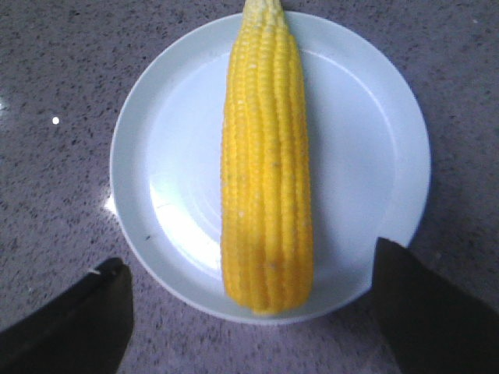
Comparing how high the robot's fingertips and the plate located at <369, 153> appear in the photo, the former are lower.
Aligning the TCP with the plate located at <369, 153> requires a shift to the right.
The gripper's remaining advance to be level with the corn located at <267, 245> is 6.8 cm.
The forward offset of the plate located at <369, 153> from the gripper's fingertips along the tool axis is 12.5 cm.
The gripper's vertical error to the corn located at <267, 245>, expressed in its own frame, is 2.7 cm down.
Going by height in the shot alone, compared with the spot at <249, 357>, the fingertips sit higher.
